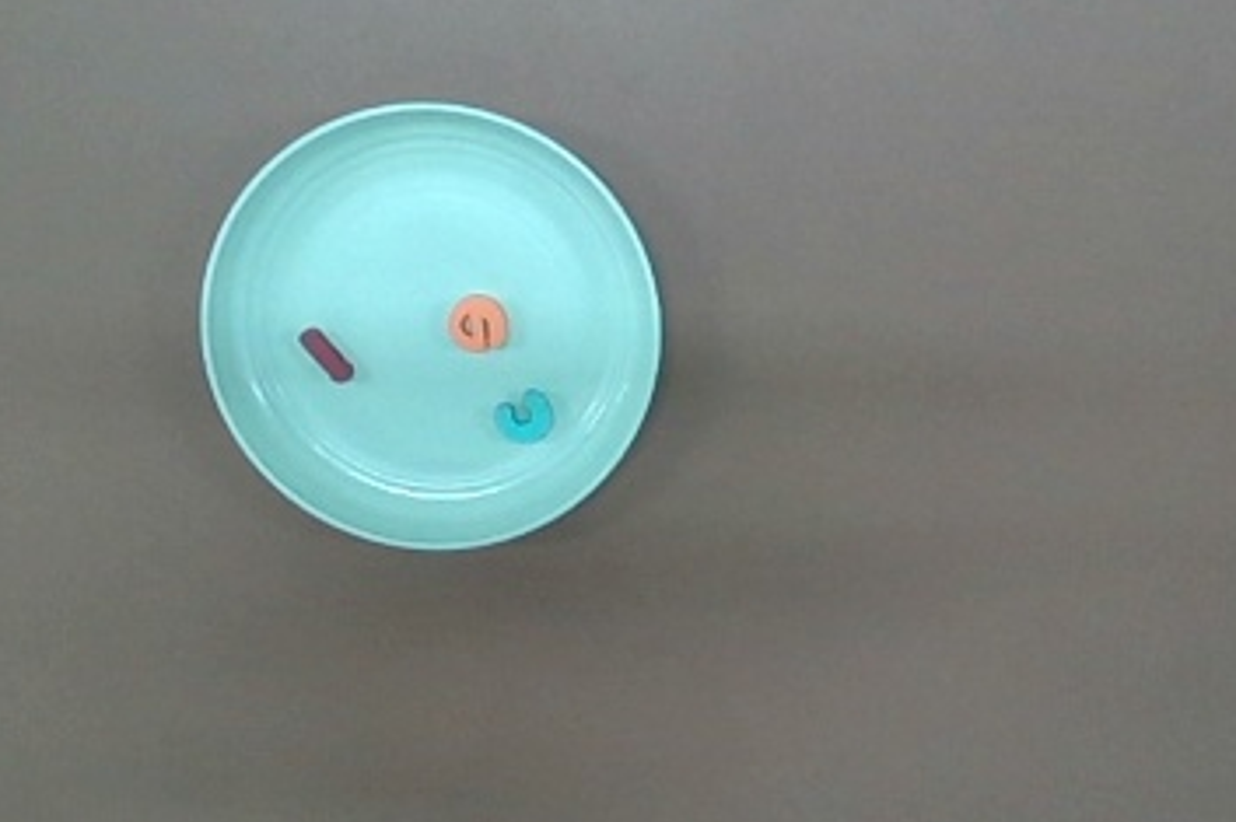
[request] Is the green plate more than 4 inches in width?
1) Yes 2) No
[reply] 1
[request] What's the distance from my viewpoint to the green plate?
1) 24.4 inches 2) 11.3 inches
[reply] 1
